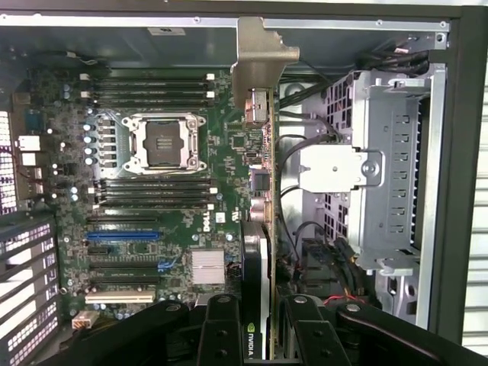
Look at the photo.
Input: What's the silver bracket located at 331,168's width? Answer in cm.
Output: 4.7 cm
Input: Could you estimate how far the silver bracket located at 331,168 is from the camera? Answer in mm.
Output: 303 mm
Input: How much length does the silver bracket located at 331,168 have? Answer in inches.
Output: 3.3 in
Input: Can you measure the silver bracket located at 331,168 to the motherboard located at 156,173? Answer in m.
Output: 0.210 m
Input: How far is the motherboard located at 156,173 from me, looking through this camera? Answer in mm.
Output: 376 mm
